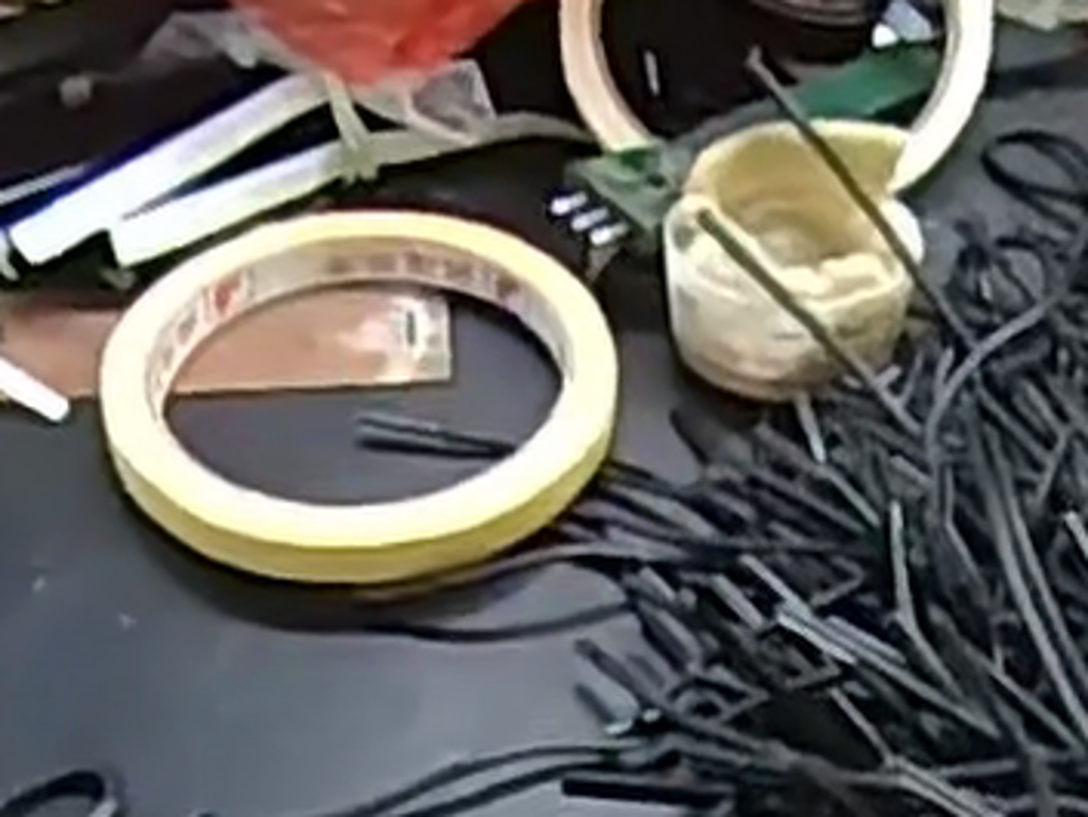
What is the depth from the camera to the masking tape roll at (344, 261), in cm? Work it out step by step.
Opposite edges: (94, 396), (619, 396)
True size across the line of sight ≈ 9.9 cm
Apparent size = 619 - 94 = 525 px
Focal length ≈ 2170 px
Distance = focal length × true size / apparent size = 2170 × 9.9 / 525 = 40.9 cm
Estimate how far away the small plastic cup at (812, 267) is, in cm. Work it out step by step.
Opposite edges: (784, 121), (784, 400)
True size across the line of sight ≈ 5.4 cm
Apparent size = 400 - 121 = 279 px
Distance = focal length × true size / apparent size = 2170 × 5.4 / 279 = 42.0 cm
